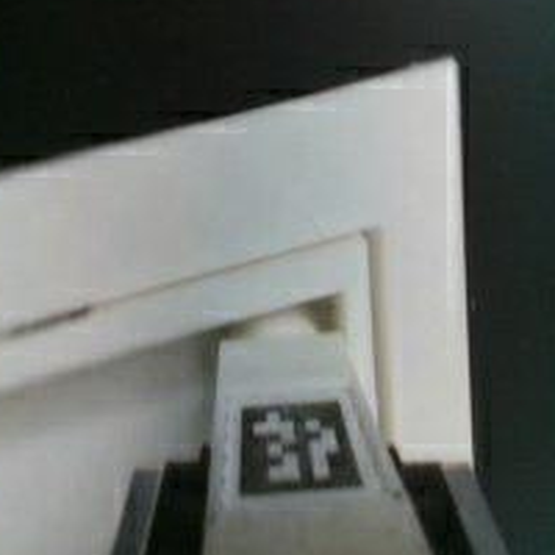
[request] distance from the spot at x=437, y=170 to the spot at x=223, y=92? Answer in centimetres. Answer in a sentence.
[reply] In the real scene, the spot at x=437, y=170 and the spot at x=223, y=92 are separated by 6.3 centimetres, point to point.
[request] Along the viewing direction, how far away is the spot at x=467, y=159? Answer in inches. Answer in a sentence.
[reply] The spot at x=467, y=159 has a depth from the camera of 5.4 inches.
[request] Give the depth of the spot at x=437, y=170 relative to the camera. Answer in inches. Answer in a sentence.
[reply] Looking through the camera, the spot at x=437, y=170 is about 4.3 inches away.
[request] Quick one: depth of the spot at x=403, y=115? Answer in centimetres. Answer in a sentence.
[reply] Seen from the camera, the spot at x=403, y=115 lies at a depth of 10.7 centimetres.
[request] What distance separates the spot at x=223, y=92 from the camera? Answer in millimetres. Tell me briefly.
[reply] The depth of the spot at x=223, y=92 is 132 millimetres.
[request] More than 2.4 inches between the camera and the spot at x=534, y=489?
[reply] yes
